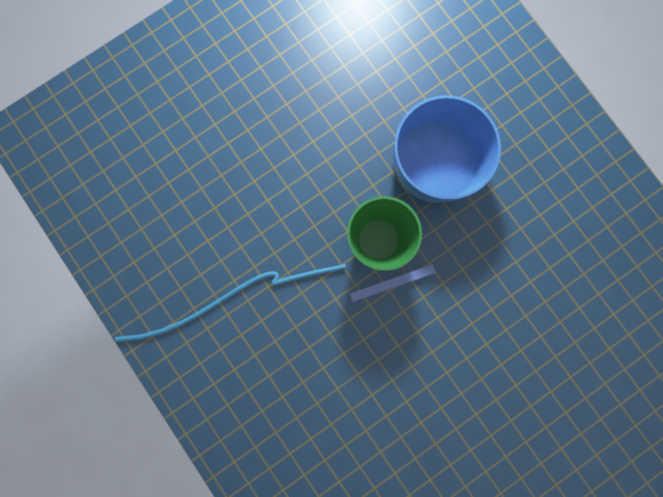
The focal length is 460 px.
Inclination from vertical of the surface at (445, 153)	90 degrees
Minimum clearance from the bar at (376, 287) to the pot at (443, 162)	80 millimeters
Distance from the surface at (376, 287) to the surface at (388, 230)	76 millimeters
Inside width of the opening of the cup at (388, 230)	81 millimeters
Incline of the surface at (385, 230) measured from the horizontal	1 degree
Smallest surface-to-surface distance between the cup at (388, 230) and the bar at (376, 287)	24 millimeters
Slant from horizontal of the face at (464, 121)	81 degrees
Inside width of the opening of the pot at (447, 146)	121 millimeters
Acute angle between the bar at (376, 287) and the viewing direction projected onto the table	71 degrees
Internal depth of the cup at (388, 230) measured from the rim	67 millimeters
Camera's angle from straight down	5 degrees
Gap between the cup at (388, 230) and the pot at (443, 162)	23 millimeters
